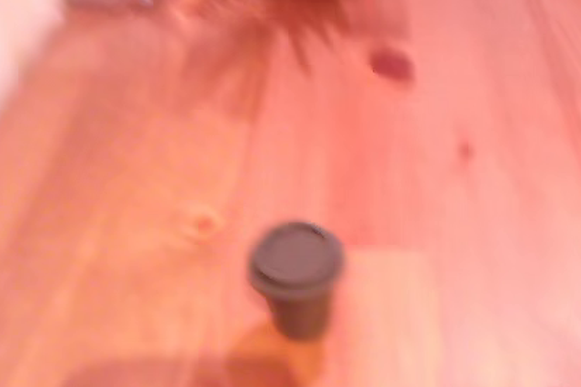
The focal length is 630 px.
### Teleop here, how wide is the cup at 298,259 so I can set the jaws? Roughly is fine.
3 centimeters.

